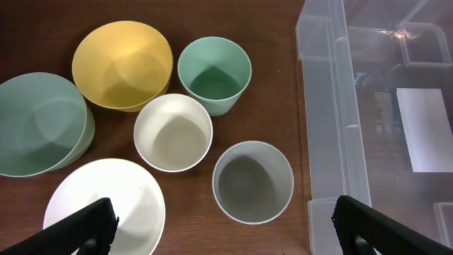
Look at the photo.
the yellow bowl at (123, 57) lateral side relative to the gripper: left
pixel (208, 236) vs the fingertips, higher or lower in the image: lower
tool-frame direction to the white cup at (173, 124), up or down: down
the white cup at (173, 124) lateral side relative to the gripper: left
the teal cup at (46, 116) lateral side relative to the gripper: left
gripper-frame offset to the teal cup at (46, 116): 23.7 cm to the left, 4.5 cm down and 20.3 cm forward
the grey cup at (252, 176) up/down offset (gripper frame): 11.1 cm down
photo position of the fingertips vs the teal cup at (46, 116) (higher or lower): lower
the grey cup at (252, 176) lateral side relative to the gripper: right
